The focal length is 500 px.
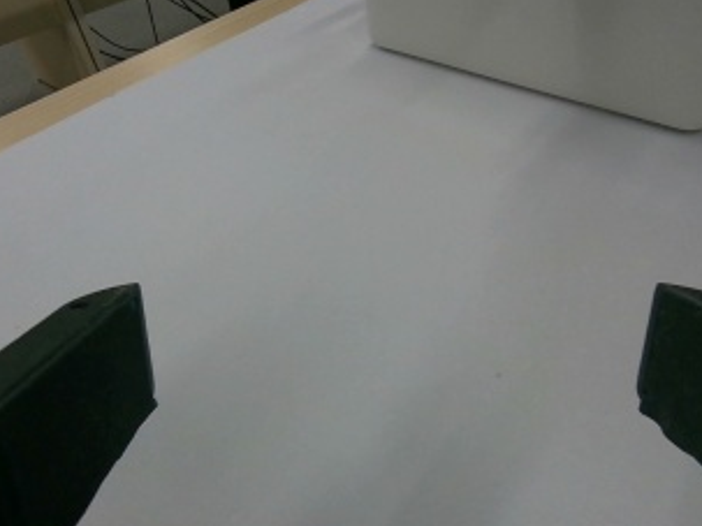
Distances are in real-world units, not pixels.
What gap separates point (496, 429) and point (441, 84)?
0.275 m

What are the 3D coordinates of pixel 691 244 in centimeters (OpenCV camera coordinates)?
(17.3, -0.9, 25.3)

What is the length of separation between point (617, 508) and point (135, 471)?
17.2 centimetres

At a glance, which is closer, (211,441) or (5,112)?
(211,441)

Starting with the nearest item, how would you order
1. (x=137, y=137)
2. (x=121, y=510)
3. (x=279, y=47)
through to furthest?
(x=121, y=510) < (x=137, y=137) < (x=279, y=47)

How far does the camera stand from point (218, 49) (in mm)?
446

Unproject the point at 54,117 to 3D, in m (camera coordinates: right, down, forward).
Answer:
(-0.243, -0.120, 0.411)

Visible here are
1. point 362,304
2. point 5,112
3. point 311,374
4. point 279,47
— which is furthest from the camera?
point 5,112

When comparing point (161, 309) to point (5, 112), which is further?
point (5, 112)

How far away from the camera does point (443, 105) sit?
0.360 meters

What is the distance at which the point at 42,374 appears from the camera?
62mm

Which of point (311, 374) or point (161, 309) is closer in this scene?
point (311, 374)

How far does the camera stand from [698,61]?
279mm

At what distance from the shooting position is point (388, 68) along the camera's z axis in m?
0.404

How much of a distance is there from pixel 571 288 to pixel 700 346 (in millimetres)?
166

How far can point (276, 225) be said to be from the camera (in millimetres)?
279

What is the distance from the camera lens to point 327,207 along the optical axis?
11.35 inches

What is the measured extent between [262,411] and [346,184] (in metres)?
0.150

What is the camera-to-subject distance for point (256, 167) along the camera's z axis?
1.043 ft

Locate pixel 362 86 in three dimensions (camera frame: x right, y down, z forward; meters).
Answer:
(0.009, -0.134, 0.384)

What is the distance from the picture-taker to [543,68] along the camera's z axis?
0.338 m

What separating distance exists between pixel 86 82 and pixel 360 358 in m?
0.400

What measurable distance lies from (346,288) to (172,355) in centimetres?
8.5
